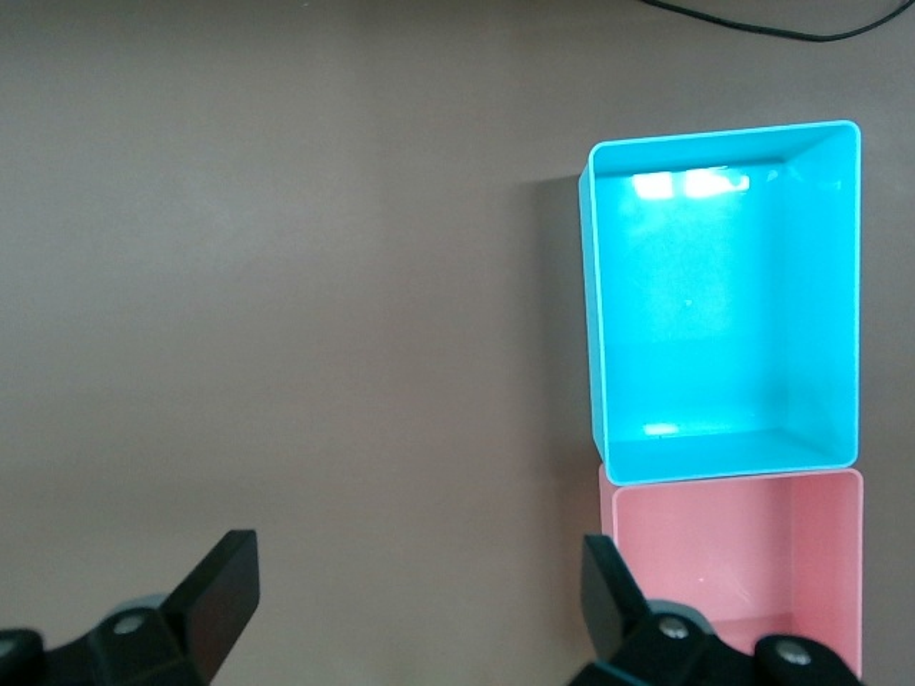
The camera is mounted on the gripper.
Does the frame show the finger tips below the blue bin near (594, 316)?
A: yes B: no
A
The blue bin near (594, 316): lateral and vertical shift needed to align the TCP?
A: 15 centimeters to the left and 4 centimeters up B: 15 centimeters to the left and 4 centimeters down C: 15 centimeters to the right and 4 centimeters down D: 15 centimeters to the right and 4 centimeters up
D
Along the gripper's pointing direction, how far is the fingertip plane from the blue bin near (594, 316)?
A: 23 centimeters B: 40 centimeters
B
